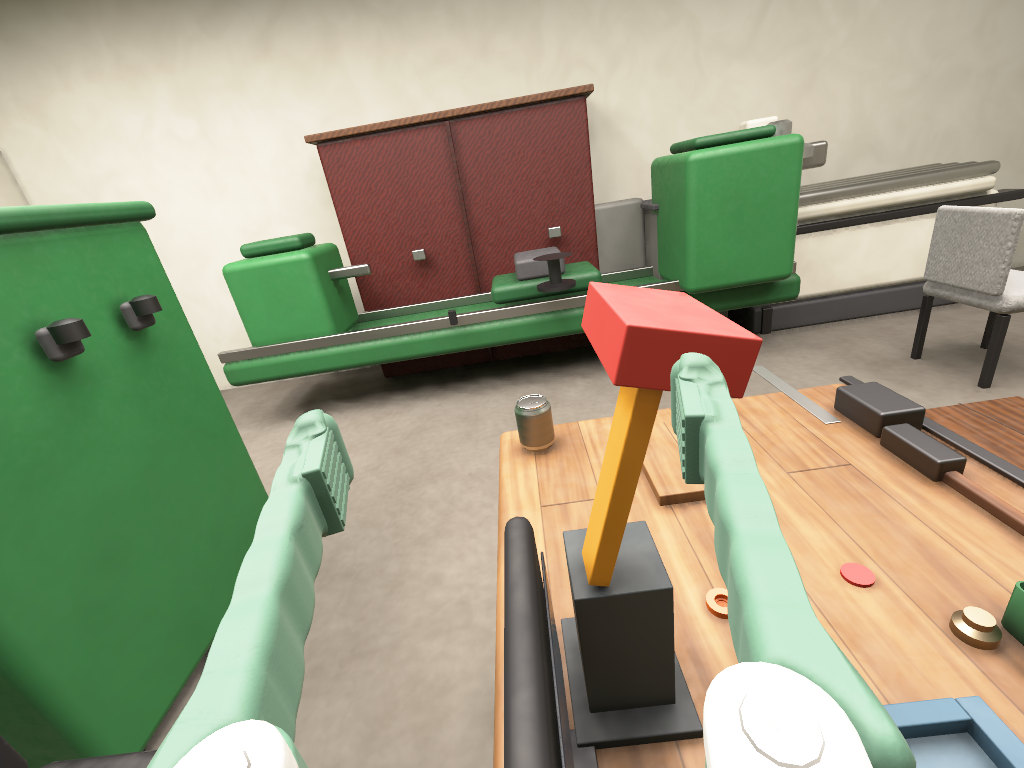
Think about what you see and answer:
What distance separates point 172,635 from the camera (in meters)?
1.567

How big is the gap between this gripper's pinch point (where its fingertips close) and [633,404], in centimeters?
22.7

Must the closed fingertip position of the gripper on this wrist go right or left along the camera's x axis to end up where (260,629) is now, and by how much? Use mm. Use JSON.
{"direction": "left", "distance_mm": 47}

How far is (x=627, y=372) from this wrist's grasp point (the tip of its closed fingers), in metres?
0.159

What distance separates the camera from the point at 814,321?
370.2 centimetres

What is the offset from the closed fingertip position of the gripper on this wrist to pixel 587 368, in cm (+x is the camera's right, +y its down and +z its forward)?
(61.1, -13.8, 348.3)

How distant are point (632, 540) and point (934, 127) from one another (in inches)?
205.86

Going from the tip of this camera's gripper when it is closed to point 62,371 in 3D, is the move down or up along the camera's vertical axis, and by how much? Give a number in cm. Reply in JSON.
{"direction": "up", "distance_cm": 5.0}

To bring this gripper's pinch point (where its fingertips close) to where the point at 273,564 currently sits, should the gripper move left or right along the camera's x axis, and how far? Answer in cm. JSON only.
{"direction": "left", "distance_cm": 5.3}

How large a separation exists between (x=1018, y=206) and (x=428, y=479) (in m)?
5.597

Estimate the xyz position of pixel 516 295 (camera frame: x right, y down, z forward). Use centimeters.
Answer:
(3.2, -62.9, 322.9)

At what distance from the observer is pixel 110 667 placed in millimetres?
1343

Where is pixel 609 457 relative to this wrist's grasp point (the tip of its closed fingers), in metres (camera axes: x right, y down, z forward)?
(0.095, 0.056, 0.254)

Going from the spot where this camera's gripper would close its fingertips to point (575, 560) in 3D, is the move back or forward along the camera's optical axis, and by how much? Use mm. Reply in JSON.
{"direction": "forward", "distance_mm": 326}

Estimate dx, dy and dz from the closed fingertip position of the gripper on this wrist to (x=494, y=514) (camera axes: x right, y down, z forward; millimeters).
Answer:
(-82, 621, 2029)

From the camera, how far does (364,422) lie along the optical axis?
339.2 centimetres

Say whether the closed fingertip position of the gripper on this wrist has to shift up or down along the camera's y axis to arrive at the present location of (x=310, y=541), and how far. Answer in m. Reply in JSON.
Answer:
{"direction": "down", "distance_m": 0.031}

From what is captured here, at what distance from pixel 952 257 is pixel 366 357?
3630 mm

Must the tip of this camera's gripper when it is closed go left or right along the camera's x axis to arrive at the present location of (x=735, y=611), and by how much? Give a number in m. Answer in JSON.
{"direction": "right", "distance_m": 0.045}

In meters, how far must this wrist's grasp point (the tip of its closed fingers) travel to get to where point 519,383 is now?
3.424
